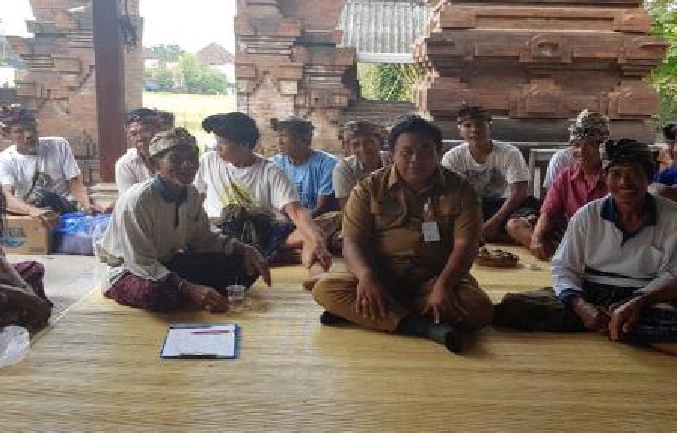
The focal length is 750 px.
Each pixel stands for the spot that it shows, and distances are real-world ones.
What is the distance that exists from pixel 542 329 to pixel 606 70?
4.35m

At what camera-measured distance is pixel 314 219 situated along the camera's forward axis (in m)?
5.19

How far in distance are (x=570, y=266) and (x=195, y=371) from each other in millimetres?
1901

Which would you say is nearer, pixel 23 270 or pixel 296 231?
pixel 23 270

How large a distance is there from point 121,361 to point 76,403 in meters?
0.43

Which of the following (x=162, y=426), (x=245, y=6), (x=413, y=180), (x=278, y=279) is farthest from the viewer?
(x=245, y=6)

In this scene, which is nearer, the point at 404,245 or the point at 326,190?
the point at 404,245

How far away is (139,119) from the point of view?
5154 mm

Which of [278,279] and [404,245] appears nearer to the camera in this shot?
[404,245]

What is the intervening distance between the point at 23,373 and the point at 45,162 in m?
2.93

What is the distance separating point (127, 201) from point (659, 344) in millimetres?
2624

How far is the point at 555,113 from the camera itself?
23.5ft

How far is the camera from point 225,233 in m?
4.77

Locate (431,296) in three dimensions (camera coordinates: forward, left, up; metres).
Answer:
(3.55, -0.44, -0.38)

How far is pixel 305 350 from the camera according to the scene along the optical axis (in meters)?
3.36

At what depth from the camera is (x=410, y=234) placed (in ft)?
12.2

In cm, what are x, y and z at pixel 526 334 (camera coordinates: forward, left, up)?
(362, -91, -57)

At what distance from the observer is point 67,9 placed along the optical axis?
7.91m

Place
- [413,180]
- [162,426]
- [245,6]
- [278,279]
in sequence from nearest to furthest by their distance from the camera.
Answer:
1. [162,426]
2. [413,180]
3. [278,279]
4. [245,6]

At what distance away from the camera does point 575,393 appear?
2.92 m

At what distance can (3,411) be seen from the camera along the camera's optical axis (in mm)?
2690

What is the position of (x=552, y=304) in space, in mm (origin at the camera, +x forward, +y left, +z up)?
(3667, -1049, -429)

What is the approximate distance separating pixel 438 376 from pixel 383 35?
32.2 ft
